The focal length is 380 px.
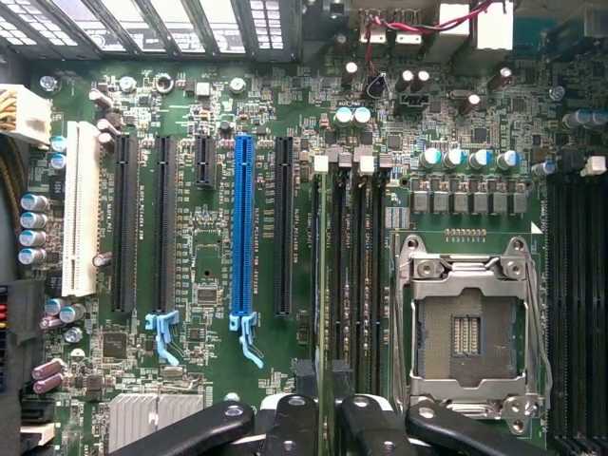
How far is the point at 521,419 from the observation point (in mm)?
193

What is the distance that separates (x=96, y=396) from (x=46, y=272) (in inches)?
2.74

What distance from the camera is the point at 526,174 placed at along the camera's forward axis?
0.198 m

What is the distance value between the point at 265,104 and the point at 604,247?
195 millimetres

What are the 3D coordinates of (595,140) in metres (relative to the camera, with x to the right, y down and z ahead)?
(0.157, -0.050, 0.199)

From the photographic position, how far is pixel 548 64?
0.201 meters

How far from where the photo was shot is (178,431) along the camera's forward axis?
80 mm

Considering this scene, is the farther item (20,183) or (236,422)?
(20,183)

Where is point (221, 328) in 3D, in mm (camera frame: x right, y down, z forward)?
(-42, 50, 194)

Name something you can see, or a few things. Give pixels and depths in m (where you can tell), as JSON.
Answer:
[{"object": "CPU socket", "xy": [469, 323], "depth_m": 0.194}, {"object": "ram", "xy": [321, 275]}]

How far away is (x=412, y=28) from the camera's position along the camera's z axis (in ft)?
0.583

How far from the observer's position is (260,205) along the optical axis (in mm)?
196

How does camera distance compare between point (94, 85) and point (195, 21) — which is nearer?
point (195, 21)

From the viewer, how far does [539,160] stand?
0.197 m

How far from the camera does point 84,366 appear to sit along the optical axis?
0.193 m

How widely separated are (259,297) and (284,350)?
3.0cm

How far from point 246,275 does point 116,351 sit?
8.0 cm

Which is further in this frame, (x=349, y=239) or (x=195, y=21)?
(x=349, y=239)
